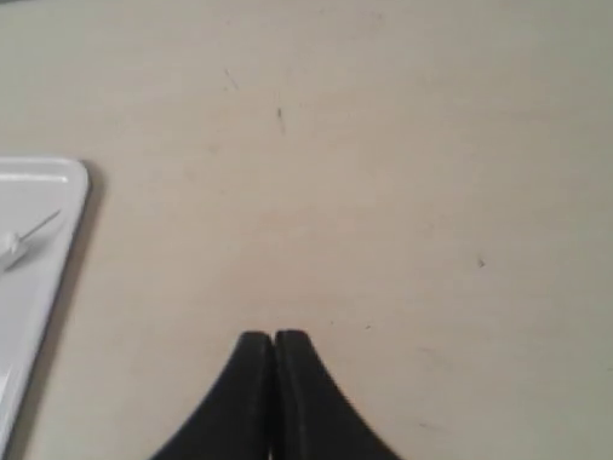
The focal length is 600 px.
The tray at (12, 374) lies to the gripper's left.
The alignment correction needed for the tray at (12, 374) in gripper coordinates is 0.168m left and 0.160m down.
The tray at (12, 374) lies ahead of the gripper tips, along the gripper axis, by 0.229m.
